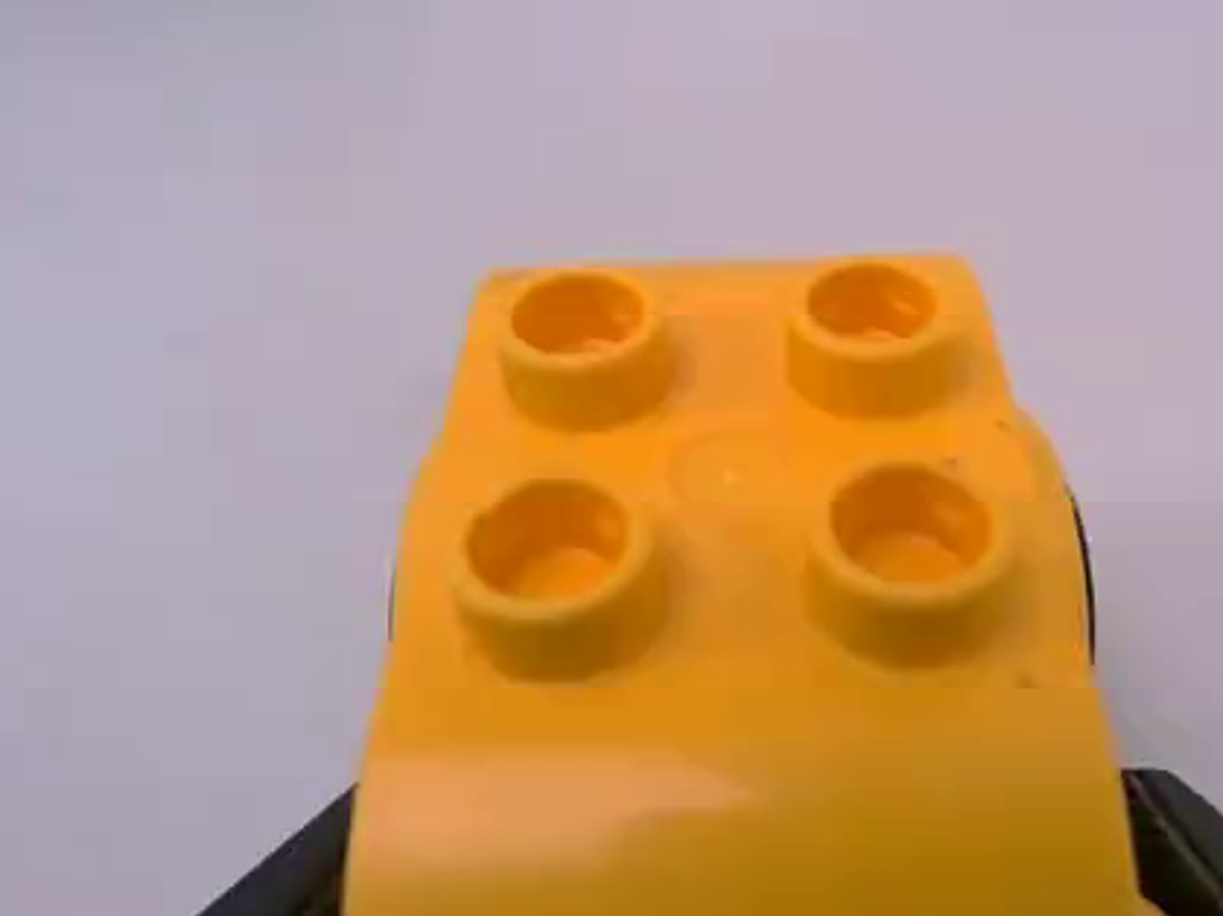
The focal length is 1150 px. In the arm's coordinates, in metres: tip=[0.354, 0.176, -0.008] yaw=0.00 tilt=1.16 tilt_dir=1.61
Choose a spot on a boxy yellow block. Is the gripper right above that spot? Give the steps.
Boxy yellow block: at (742, 815)
Spot straight below the gripper: (782, 841)
Gap right in the picture ≈ 0.003 m
Gap up in the picture ≈ -0.016 m (measured parallel to the ground, though from here the point appears above the landing spot)
Picture right, in the arm's axes = (cos(yaw), sin(yaw)) = (cos(0.00), sin(0.00)) = (1.000, 0.000)
Picture up, in the arm's axes = (-sin(yaw), cos(yaw)) = (0.000, 1.000)
Move = gap right × picture right + gap up × picture up = 0.003 × (1.000, 0.000) + (-0.016) × (0.000, 1.000) = (0.003, -0.016) m
Target = tip + move = (0.354, 0.176) + (0.003, -0.016) = (0.357, 0.160) m
Distance to move = √(0.003² + (-0.016)²) = 0.016 m
Lined up (within 0.02 m)? 0.016 < 0.02, so yes
